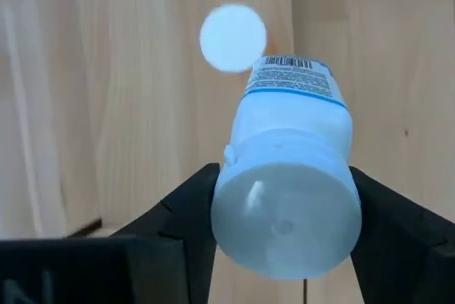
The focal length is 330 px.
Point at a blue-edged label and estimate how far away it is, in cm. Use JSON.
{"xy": [293, 77], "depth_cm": 11.6}
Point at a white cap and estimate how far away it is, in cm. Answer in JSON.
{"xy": [234, 38], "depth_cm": 21.6}
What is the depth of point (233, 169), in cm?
8.3
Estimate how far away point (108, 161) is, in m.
0.310
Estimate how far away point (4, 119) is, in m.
0.376
